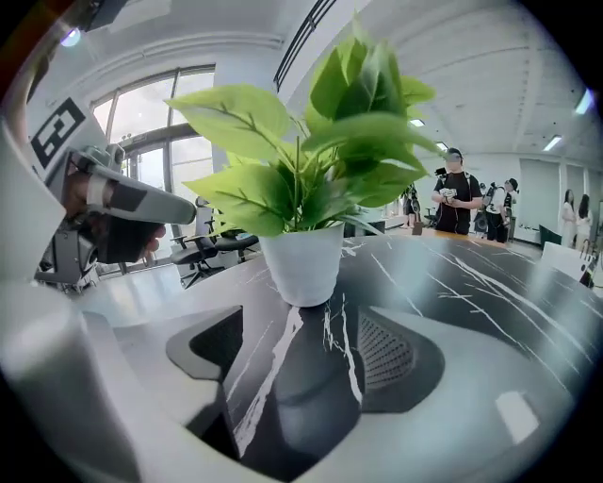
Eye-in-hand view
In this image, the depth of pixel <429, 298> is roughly 14.9 centimeters.
